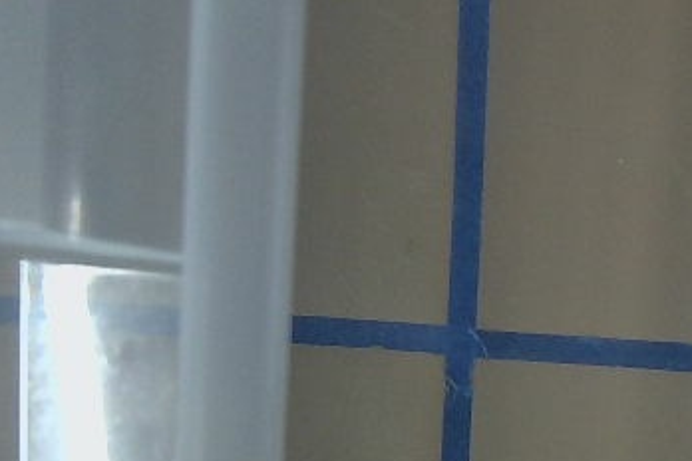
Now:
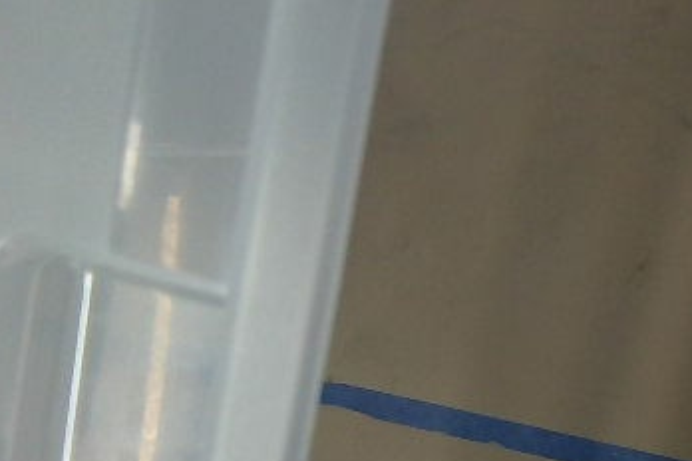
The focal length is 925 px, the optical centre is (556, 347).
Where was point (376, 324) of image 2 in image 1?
out of view
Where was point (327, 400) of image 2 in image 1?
out of view
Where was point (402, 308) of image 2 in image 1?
out of view
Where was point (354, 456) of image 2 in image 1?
out of view
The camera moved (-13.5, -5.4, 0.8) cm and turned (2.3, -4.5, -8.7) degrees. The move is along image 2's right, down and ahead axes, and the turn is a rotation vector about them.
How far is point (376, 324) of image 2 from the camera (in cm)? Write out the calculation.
In image 1: out of view, so can't triangulate
Estimated depth ~ 31.9 cm
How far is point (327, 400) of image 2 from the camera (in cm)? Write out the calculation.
In image 1: out of view, so can't triangulate
Estimated depth ~ 32.5 cm
